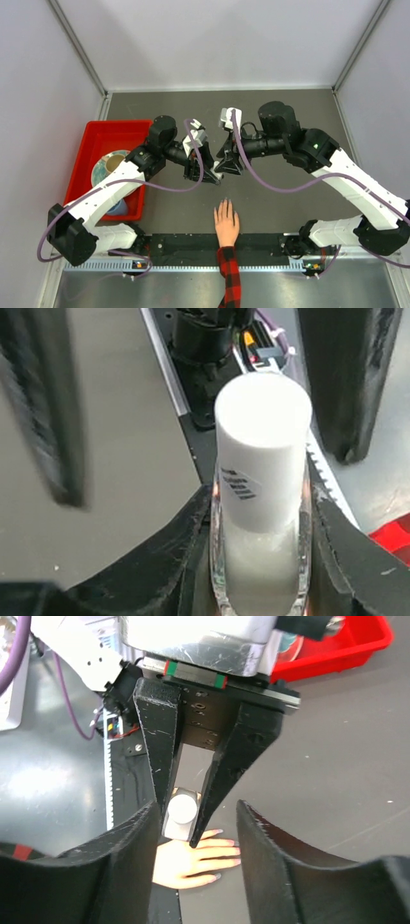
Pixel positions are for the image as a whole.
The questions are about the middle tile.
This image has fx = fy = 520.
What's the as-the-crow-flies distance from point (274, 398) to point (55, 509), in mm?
391mm
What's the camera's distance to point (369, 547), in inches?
3.8in
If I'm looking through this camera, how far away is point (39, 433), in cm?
7.8cm
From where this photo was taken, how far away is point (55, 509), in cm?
44.6cm
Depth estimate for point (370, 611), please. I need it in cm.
6.2cm
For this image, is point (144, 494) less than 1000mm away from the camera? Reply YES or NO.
YES
